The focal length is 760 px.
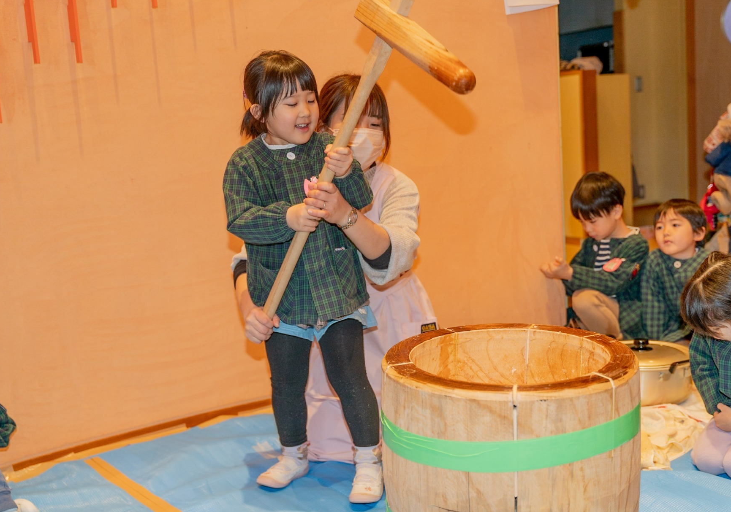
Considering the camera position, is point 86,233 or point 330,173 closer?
point 330,173

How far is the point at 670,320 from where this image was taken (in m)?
2.65

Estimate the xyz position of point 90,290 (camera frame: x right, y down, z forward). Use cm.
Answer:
(-78, 10, 215)

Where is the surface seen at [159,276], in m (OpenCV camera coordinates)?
(-0.61, 0.06, 2.25)

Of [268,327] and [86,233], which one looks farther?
[86,233]

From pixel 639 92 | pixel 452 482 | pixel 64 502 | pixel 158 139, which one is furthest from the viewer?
pixel 639 92

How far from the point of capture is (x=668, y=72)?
584 cm

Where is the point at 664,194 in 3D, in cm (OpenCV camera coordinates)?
(240, -50, 606)

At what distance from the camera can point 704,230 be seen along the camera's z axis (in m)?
2.63

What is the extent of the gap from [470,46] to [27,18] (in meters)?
1.44

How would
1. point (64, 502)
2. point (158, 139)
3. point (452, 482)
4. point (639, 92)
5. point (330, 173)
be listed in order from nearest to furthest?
point (452, 482), point (330, 173), point (64, 502), point (158, 139), point (639, 92)

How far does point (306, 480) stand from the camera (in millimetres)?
1897

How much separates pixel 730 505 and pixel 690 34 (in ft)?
15.7

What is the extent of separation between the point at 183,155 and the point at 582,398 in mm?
1567

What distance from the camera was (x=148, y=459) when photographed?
2070mm

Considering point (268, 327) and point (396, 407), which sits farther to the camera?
point (268, 327)

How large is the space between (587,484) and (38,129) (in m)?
1.68

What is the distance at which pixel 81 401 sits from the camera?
85.6 inches

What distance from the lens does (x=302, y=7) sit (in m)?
2.38

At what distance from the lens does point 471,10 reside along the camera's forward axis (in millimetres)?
2671

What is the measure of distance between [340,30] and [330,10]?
0.23ft

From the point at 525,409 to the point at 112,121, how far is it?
157 centimetres

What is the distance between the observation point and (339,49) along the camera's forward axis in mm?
2444
